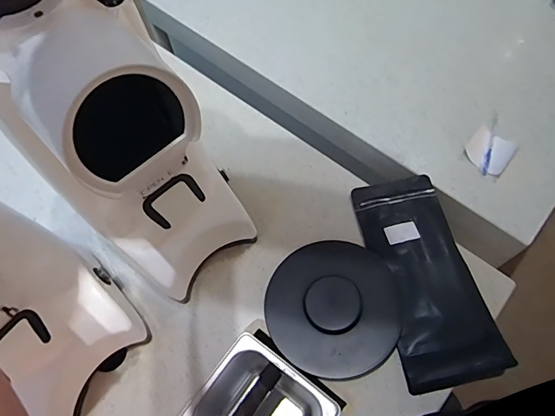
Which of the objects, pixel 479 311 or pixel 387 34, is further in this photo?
pixel 387 34

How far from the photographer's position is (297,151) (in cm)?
73.1

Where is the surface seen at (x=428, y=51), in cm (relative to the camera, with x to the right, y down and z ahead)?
(29.3, -30.5, 80.6)

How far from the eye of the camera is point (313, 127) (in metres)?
0.817

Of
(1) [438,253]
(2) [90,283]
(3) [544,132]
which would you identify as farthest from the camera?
(3) [544,132]

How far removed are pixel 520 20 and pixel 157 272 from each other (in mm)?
833

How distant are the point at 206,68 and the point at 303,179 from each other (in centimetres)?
43.2

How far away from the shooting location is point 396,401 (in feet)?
1.839

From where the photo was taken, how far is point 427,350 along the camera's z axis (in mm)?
566

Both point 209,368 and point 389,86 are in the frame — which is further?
point 389,86

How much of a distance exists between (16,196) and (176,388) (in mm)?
424

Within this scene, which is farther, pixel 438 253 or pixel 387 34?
pixel 387 34

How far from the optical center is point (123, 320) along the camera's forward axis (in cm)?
56.4

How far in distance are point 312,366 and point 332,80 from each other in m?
0.509

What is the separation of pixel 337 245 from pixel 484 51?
1.638ft

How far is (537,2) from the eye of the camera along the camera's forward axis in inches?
33.02

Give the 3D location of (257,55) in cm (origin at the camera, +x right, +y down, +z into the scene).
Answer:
(-3.9, -30.4, 82.4)

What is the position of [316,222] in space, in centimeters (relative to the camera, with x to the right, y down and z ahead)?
(6.4, 2.4, 67.9)

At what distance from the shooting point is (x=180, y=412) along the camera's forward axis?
22.27 inches

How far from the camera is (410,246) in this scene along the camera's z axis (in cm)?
63.2

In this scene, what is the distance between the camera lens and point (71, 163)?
0.333 metres

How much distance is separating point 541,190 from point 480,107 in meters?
0.183

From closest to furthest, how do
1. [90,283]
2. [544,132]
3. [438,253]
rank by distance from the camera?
[90,283] < [438,253] < [544,132]
